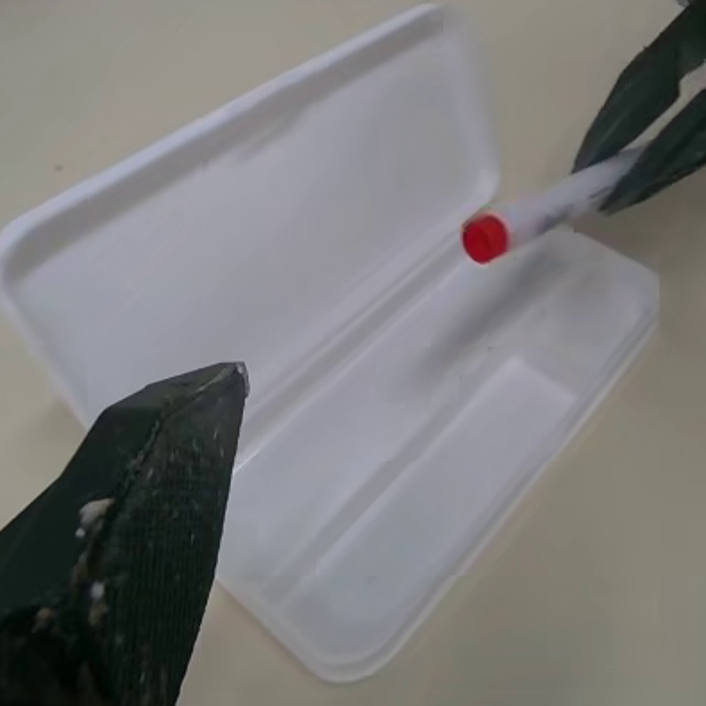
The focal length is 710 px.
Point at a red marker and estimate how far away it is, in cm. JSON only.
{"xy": [499, 229], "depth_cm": 23.9}
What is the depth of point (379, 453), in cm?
24.1
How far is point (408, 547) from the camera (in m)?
0.219
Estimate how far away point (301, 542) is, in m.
0.220
